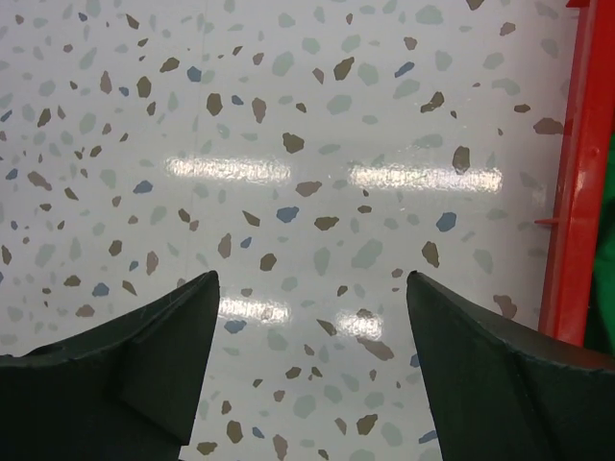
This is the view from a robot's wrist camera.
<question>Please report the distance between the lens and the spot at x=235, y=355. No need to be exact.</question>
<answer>12 inches</answer>
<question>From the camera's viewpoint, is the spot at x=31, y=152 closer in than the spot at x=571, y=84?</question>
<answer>no</answer>
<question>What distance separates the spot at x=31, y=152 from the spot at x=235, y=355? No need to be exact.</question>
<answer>11 inches</answer>
